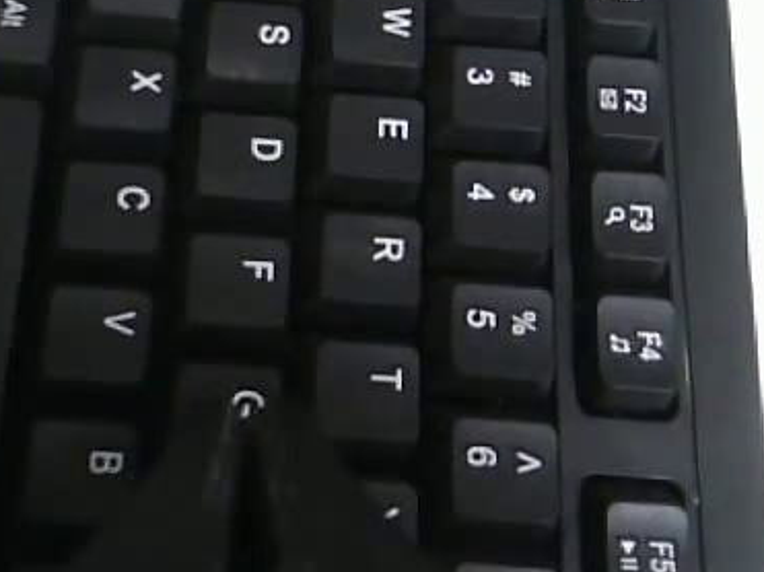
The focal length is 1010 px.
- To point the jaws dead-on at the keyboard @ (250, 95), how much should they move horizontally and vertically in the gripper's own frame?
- 0.1 centimetres to the right, 4.0 centimetres up
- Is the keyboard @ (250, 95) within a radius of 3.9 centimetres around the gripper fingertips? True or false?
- false
